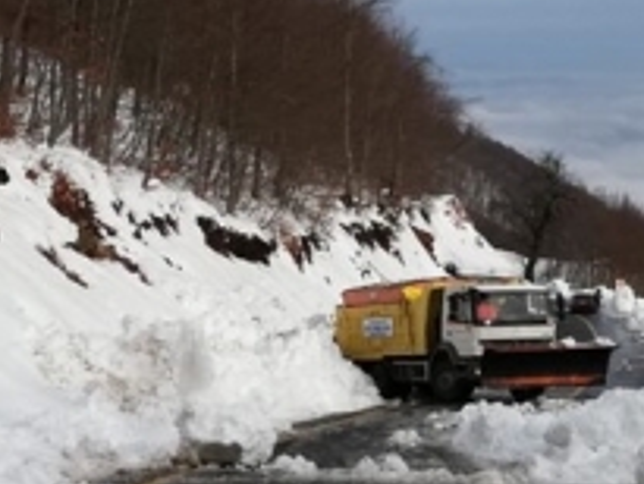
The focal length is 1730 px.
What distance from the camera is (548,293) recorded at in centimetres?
2941

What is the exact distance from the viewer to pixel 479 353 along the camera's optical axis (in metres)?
27.8

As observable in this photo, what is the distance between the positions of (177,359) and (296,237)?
3121 cm

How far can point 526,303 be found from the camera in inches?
1136

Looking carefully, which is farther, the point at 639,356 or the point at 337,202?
the point at 337,202

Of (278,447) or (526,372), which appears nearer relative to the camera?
(278,447)

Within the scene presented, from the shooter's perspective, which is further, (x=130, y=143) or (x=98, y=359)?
(x=130, y=143)

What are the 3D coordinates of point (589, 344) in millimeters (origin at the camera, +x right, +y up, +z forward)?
(4369, -1669, 28039)

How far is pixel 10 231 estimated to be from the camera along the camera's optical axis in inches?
1114

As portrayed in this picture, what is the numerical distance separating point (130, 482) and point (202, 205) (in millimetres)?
29368

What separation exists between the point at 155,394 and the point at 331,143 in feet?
137

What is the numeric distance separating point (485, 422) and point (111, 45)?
2468cm

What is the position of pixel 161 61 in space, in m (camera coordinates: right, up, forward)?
(-4.18, 4.71, 45.48)

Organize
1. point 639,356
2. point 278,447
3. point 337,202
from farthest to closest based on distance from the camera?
point 337,202 > point 639,356 > point 278,447

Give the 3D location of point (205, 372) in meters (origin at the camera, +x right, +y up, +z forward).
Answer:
(-1.55, -1.75, 23.15)

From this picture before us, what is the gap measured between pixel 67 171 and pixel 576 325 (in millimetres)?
10286

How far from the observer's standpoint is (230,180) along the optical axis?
48069 mm

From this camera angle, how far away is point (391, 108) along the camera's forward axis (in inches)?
3142

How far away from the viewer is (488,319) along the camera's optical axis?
2818cm

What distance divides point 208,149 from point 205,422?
105 ft

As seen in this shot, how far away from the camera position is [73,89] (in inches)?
1607

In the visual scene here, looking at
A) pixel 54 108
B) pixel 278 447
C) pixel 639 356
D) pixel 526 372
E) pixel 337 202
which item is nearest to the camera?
pixel 278 447

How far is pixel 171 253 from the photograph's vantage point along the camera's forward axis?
38.0 m
